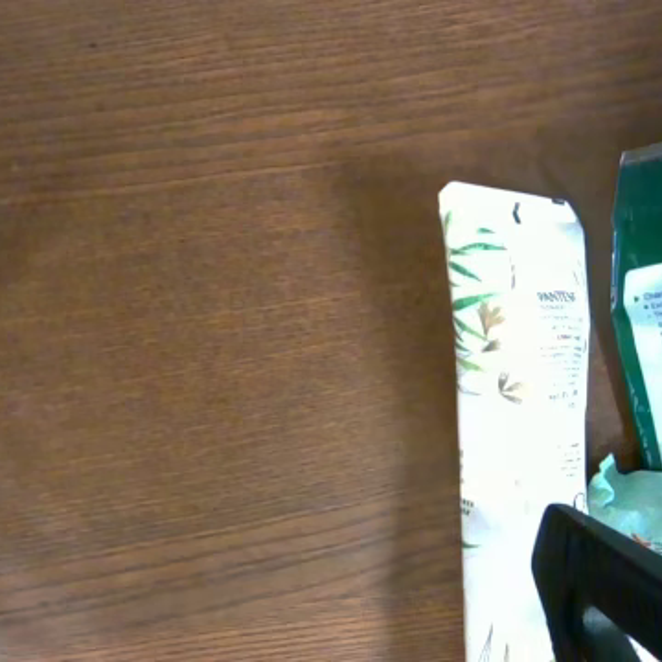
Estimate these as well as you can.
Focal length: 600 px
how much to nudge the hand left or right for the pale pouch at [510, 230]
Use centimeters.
9.1 cm to the right
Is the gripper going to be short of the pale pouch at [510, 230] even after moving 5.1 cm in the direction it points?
yep
